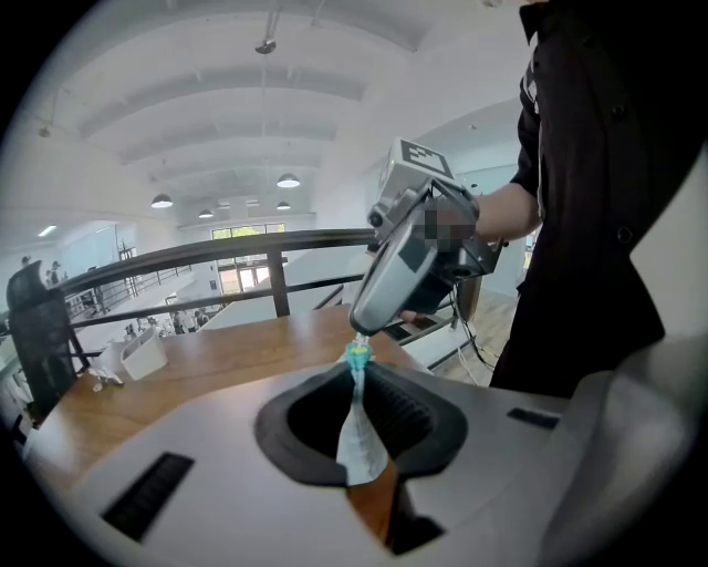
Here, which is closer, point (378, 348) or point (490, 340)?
point (378, 348)

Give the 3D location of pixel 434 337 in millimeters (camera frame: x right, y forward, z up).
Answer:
(716, 1365, -507)

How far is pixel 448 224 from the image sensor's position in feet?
0.40

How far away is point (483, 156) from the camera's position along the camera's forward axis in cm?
205.3

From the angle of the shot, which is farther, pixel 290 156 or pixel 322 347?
pixel 290 156

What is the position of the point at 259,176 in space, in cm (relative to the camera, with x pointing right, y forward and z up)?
(-277.0, 400.6, 304.8)

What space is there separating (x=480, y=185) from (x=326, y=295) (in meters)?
3.37

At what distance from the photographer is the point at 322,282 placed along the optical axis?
2.457 feet

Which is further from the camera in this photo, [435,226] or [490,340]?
[490,340]

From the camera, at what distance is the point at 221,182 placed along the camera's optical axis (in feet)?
11.93

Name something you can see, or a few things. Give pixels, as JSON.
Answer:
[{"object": "pouch", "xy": [357, 437]}]

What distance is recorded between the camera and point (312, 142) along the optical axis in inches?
131.80

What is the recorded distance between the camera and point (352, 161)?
303.6cm

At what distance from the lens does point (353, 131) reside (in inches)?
106.23

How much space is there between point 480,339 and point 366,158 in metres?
3.24

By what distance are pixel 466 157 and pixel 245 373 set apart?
12.910 feet

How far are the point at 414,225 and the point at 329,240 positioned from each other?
591mm

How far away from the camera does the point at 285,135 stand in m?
2.92
